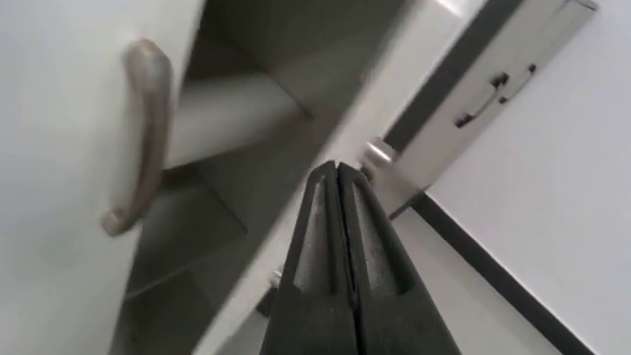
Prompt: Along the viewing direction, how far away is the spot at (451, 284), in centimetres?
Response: around 129.3 centimetres

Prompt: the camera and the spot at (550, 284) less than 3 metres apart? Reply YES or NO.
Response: YES

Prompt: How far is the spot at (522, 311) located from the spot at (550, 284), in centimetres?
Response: around 13.7 centimetres

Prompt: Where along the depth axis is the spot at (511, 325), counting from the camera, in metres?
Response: around 1.290 metres

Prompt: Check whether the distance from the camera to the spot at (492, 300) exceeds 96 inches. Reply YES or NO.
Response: NO

